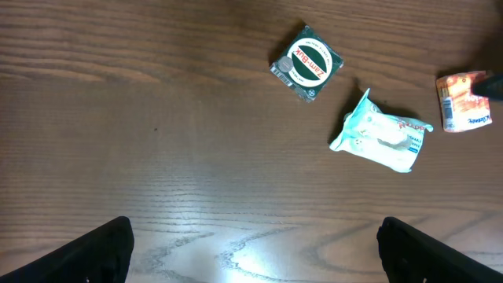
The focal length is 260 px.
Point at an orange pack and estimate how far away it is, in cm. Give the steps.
Location: (465, 106)
Endpoints: (460, 74), (468, 129)
Size in the image = sqrt((468 - 460)^2 + (129 - 74)^2) = 56 px
Physical size ≈ 7.4 cm
Distance from the camera = focal length * physical size / size in the image = 260 * 7.4 / 56 = 34.4 cm
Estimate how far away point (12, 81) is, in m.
0.27
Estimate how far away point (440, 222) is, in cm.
36.7
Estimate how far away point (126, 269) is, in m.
0.10
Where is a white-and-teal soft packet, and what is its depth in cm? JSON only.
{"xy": [381, 137], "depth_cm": 30.7}
